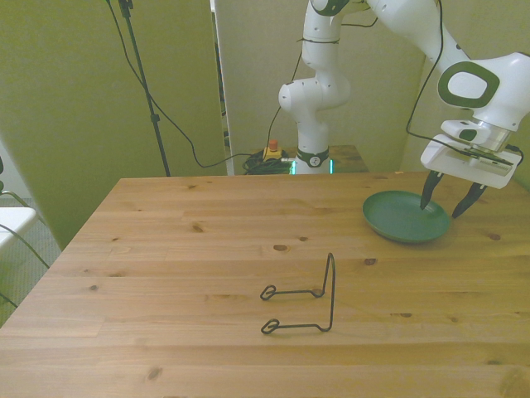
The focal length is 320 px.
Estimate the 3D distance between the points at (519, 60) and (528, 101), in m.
0.078
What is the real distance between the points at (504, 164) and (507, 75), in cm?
18.9
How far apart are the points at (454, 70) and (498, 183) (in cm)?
26.9
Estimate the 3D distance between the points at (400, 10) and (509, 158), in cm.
39.2
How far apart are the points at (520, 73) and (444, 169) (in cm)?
21.3
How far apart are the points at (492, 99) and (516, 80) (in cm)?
4.7
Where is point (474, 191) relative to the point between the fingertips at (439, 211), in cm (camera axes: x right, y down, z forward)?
5.9, -4.6, -3.9
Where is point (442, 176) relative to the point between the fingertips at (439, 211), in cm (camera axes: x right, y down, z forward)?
-2.2, -7.9, -5.3
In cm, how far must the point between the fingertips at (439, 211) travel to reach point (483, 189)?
10.0
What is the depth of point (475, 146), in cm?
66.7
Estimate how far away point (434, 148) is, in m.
0.675
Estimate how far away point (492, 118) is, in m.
0.628
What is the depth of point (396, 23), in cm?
71.2
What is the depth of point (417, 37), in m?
0.746
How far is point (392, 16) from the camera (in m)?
0.705
